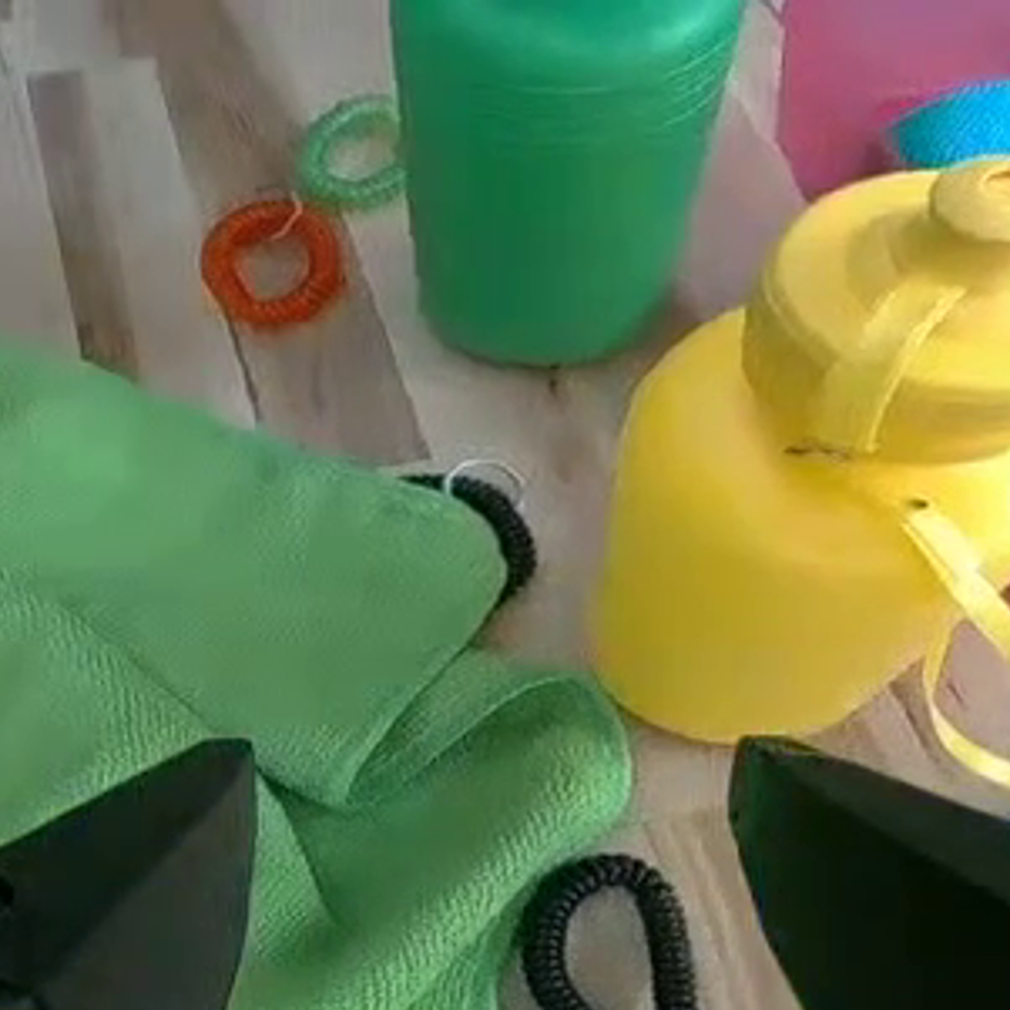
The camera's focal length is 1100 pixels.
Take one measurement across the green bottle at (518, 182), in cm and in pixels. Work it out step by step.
Physical size ≈ 7.4 cm
Endpoints: (407, 182), (696, 182)
Size in pixels = 696 - 407 = 289 px
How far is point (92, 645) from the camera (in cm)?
27.5
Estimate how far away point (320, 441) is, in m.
0.338
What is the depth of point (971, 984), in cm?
7.1
